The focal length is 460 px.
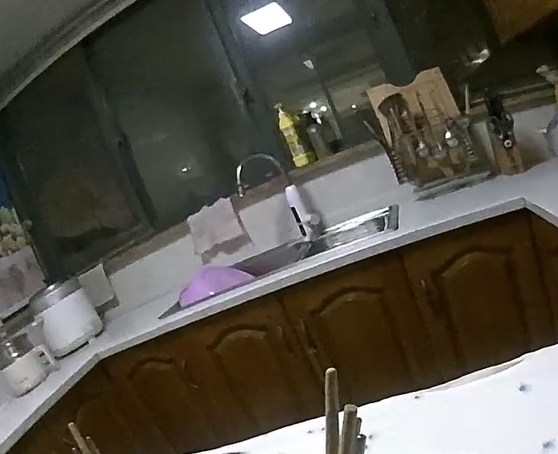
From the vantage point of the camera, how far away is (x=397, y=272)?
1180 mm

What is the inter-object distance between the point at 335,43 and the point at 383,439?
1694 millimetres

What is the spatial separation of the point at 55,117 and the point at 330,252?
1.727 meters

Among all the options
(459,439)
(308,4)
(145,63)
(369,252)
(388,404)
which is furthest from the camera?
(145,63)

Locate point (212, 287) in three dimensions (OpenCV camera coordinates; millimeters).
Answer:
(-220, 193, 1517)

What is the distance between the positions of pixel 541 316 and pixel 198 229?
131.3 centimetres

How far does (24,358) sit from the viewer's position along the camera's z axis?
1.409 metres

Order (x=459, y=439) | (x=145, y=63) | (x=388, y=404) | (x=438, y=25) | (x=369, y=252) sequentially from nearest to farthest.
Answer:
(x=459, y=439)
(x=388, y=404)
(x=369, y=252)
(x=438, y=25)
(x=145, y=63)

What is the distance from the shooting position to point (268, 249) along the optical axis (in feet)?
5.998

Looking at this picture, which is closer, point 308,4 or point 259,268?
point 259,268

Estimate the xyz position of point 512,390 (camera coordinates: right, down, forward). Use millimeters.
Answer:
(242, 163, 412)

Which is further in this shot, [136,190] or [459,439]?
[136,190]

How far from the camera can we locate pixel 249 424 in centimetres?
138.2

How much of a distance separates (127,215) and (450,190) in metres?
1.467

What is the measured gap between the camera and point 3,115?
2.247 metres

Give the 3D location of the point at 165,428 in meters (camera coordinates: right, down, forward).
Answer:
(-0.418, 0.676, 1.469)

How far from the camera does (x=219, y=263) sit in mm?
1884

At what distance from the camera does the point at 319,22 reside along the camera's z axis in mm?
1808

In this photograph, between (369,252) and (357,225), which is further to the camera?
(357,225)

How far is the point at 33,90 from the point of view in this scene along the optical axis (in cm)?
218.1

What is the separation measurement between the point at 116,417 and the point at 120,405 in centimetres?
5.2

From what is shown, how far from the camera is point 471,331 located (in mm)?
1156

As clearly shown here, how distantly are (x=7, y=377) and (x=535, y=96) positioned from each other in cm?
213.6
